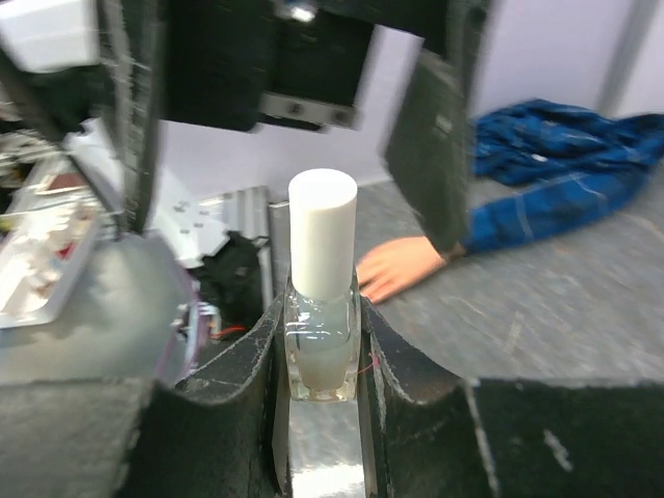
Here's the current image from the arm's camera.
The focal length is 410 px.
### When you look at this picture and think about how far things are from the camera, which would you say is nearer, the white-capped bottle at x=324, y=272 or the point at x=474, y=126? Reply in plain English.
Should be the white-capped bottle at x=324, y=272.

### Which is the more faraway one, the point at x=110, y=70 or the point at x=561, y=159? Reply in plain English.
The point at x=561, y=159 is more distant.

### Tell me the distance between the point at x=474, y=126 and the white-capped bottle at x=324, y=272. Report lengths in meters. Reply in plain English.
I get 0.749 m.

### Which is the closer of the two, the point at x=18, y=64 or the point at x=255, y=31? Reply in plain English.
The nearer one is the point at x=255, y=31.

